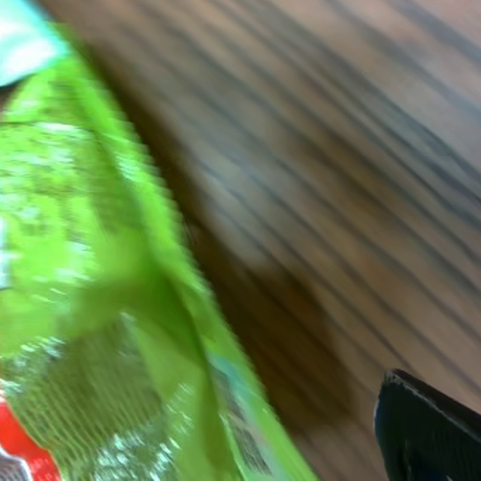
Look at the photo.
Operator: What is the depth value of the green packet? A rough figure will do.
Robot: 12 centimetres
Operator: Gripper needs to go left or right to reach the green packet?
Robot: left
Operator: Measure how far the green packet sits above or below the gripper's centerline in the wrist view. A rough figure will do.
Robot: up 1 centimetre
